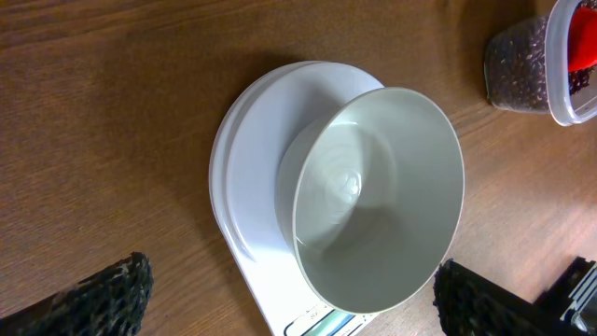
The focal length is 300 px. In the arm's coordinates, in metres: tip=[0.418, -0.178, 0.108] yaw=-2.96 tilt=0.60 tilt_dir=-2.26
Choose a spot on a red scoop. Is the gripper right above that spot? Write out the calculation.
Red scoop: pixel (579, 46)
Where the gripper would land: (227, 216)
Offset right in the picture ≈ 0.348 m
Offset up in the picture ≈ 0.141 m
Picture right, in the arm's axes = (cos(yaw), sin(yaw)) = (cos(-2.96), sin(-2.96)) = (-0.984, -0.181)
Picture up, in the arm's axes = (-sin(yaw), cos(yaw)) = (0.181, -0.984)
Move = offset right × picture right + offset up × picture up = 0.348 × (-0.984, -0.181) + 0.141 × (0.181, -0.984) = (-0.317, -0.202) m
New position = tip + move = (0.418, -0.178) + (-0.317, -0.202) = (0.101, -0.380) m
Length of the move = √((-0.317)² + (-0.202)²) = 0.376 m
Lined up (within 0.02 m)? 0.376 ≥ 0.02, so no
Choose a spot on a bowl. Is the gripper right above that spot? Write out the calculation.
Bowl: pixel (369, 180)
Where the gripper would land: (227, 216)
Offset right in the picture ≈ 0.096 m
Offset up in the picture ≈ 0.017 m
Picture right, in the arm's axes = (cos(yaw), sin(yaw)) = (cos(-2.96), sin(-2.96)) = (-0.984, -0.181)
Picture up, in the arm's axes = (-sin(yaw), cos(yaw)) = (0.181, -0.984)
Move = offset right × picture right + offset up × picture up = 0.096 × (-0.984, -0.181) + 0.017 × (0.181, -0.984) = (-0.091, -0.034) m
New position = tip + move = (0.418, -0.178) + (-0.091, -0.034) = (0.327, -0.212) m
Length of the move = √((-0.091)² + (-0.034)²) = 0.097 m
Lined up (within 0.02 m)? 0.097 ≥ 0.02, so no
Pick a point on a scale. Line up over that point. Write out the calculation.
Scale: pixel (303, 91)
Where the gripper would land: (227, 216)
Offset right in the picture ≈ 0.044 m
Offset up in the picture ≈ 0.072 m
Picture right, in the arm's axes = (cos(yaw), sin(yaw)) = (cos(-2.96), sin(-2.96)) = (-0.984, -0.181)
Picture up, in the arm's axes = (-sin(yaw), cos(yaw)) = (0.181, -0.984)
Move = offset right × picture right + offset up × picture up = 0.044 × (-0.984, -0.181) + 0.072 × (0.181, -0.984) = (-0.030, -0.079) m
New position = tip + move = (0.418, -0.178) + (-0.030, -0.079) = (0.388, -0.257) m
Length of the move = √((-0.030)² + (-0.079)²) = 0.085 m
Lined up before moving (within 0.02 m)? 0.085 ≥ 0.02, so no
